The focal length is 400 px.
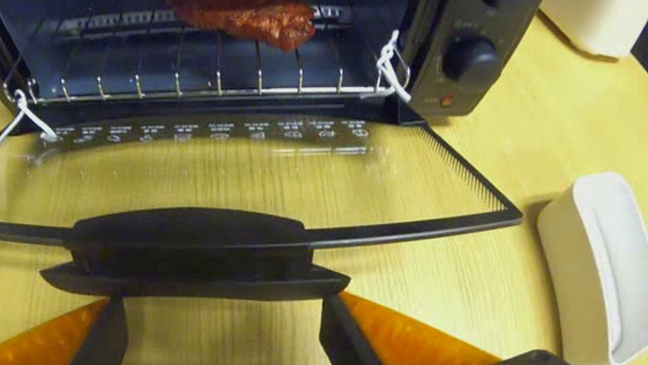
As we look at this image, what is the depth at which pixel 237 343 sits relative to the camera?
0.625 ft

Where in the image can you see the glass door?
(207, 180)

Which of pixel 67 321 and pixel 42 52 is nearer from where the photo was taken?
pixel 67 321

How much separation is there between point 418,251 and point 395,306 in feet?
0.13

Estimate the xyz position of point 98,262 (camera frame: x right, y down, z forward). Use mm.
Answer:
(-86, 39, 137)

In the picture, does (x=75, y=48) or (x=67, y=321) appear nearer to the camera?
(x=67, y=321)

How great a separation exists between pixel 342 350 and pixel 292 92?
19.0 centimetres

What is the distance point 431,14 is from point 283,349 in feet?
0.72

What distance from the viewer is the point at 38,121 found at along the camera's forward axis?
0.21 m

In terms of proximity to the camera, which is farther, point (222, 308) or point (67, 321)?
point (222, 308)

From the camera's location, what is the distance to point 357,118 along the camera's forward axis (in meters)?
0.28

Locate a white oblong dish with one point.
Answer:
[605, 266]

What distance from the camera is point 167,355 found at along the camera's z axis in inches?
7.11

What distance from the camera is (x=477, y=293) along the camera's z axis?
223 millimetres

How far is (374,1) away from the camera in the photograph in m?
0.26

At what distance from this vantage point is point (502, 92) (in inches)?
13.16

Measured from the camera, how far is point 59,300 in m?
0.18

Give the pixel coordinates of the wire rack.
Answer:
(183, 76)

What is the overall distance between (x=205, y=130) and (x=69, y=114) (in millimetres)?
99

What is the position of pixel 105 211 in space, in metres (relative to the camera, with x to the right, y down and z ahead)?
(-0.128, 0.023, 0.214)
